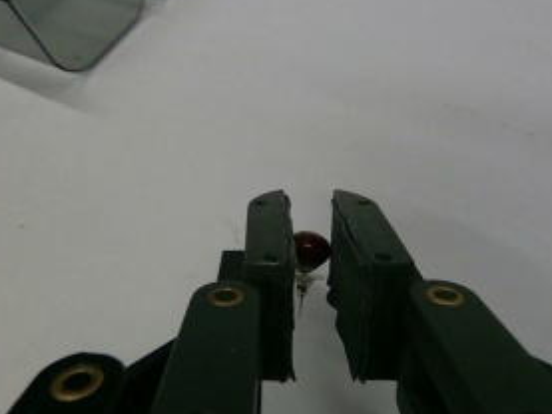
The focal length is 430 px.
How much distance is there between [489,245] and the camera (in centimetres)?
12.5

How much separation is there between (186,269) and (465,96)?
0.375 ft

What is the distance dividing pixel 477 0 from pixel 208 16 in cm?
11.9

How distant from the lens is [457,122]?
149mm

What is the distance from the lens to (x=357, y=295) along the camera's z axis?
0.081 meters

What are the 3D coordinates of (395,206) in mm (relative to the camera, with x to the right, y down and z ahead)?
(38, 0, 137)

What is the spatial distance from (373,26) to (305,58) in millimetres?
32

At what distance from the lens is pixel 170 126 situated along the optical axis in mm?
170

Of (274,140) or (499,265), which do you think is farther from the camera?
(274,140)

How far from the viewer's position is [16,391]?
0.125m

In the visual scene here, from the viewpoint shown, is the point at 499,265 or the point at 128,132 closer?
the point at 499,265

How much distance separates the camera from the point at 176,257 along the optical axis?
14.0 centimetres

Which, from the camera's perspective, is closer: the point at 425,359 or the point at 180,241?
the point at 425,359

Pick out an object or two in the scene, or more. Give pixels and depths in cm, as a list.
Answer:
- small round dark-red bead (309, 249): 10.2 cm

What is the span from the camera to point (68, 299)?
5.43 inches

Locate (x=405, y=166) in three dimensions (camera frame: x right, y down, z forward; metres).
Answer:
(0.043, -0.014, 0.144)

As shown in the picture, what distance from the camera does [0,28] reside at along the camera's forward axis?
17.9 cm

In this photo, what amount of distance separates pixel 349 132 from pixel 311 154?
0.016 meters
